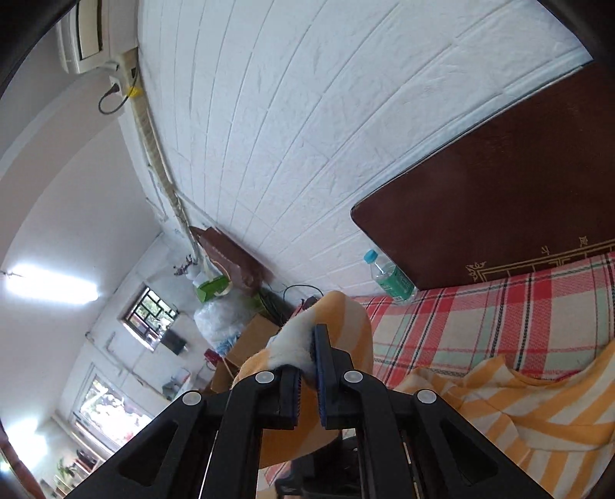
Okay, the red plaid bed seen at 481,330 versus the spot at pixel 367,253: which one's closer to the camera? The red plaid bed seen at 481,330.
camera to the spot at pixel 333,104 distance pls 29.9 centimeters.
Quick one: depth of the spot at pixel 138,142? 78.0 centimeters.
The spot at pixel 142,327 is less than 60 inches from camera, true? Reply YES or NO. NO.
